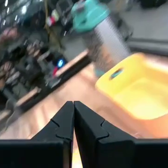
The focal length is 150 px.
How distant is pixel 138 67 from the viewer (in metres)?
0.438

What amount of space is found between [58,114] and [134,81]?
39.6cm

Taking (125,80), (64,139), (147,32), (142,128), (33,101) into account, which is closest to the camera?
(64,139)

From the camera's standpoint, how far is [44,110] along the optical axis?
59.8 cm

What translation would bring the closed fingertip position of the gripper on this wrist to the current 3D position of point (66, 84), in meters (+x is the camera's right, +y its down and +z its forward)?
(-0.075, -0.018, 0.568)

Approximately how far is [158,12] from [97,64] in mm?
3051

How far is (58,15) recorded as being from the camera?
3545 millimetres

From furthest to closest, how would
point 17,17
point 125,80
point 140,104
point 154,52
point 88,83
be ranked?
point 17,17 > point 88,83 > point 154,52 > point 125,80 > point 140,104

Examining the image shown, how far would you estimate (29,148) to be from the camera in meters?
0.033

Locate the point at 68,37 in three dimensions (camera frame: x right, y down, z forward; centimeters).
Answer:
(-39.9, -115.7, 377.9)

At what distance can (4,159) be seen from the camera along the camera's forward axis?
3.3 centimetres

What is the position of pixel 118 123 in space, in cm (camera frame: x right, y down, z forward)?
(8.2, 9.5, 38.3)

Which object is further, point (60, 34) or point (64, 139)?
point (60, 34)

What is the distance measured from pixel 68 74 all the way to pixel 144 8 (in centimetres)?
351.0

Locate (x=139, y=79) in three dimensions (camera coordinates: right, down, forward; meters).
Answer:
(0.150, -0.014, 0.442)

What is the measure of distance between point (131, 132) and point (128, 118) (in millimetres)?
38

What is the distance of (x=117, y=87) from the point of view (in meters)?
0.447

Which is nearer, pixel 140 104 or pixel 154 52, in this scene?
pixel 140 104

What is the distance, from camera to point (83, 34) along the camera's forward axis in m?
0.493

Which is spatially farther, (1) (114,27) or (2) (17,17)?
(2) (17,17)

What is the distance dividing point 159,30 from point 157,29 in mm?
52

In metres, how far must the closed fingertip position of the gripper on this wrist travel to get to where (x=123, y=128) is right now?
0.287

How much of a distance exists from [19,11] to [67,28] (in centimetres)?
123.1

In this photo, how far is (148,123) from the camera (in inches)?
11.11

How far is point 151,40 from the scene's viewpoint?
7.833 ft

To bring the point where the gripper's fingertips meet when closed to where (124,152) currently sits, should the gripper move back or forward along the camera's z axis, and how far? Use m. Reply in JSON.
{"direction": "back", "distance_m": 0.071}

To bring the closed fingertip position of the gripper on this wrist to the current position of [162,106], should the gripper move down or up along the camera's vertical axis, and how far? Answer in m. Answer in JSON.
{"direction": "down", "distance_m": 0.032}
